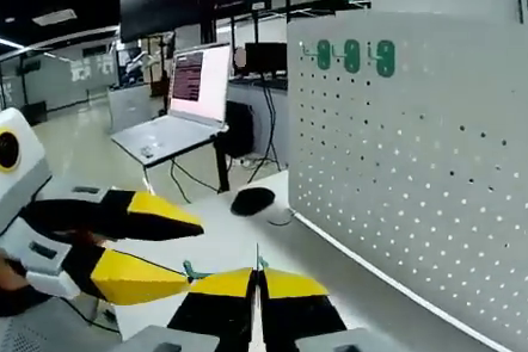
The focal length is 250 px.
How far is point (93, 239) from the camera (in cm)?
14.1
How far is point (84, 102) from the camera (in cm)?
484.7
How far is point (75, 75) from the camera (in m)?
4.642
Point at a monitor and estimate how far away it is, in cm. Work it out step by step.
Position in the image: (200, 68)
Opposite edges: (195, 119), (202, 46)
Apparent size = sqrt((202 - 195)^2 + (119 - 46)^2) = 73 px
Actual size ≈ 23.3 cm
Depth = focal length * actual size / apparent size = 250 * 23.3 / 73 = 79.8 cm
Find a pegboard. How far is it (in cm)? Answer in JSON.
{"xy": [458, 161], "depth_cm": 20.4}
